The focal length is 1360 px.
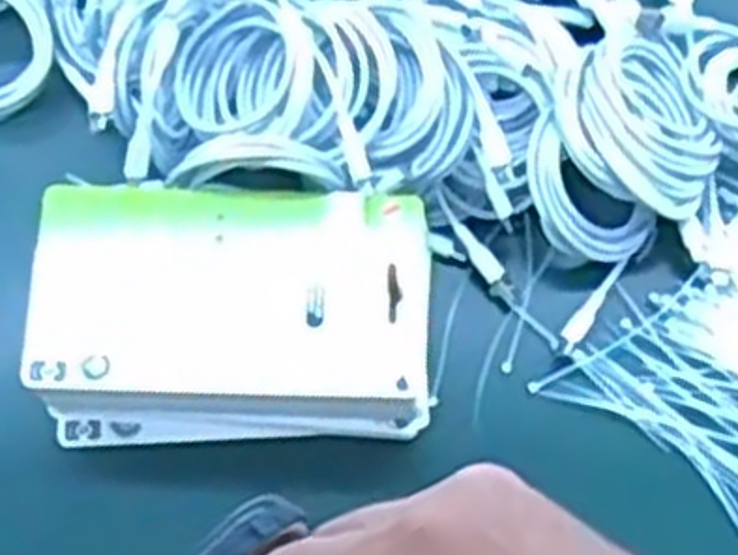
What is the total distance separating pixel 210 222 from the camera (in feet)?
2.11

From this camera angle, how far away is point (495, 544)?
300 millimetres

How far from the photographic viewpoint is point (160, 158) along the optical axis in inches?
26.13

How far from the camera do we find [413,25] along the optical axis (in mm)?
646

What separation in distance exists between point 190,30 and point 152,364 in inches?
6.77

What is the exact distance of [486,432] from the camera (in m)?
0.66

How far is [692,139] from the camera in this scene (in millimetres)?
685

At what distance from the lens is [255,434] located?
2.166ft

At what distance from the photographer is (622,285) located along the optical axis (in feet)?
2.23

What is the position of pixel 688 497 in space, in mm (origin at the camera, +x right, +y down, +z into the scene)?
(154, 106, 650)

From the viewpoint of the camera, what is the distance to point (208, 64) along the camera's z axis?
682 mm

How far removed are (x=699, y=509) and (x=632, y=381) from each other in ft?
0.23

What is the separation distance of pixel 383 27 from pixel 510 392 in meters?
0.19

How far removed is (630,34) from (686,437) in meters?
0.20

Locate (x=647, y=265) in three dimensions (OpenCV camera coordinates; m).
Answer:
(0.139, -0.006, 0.680)

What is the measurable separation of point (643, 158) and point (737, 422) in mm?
136

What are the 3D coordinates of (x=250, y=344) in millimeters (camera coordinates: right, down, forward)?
(-54, 31, 626)

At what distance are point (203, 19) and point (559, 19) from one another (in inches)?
7.20
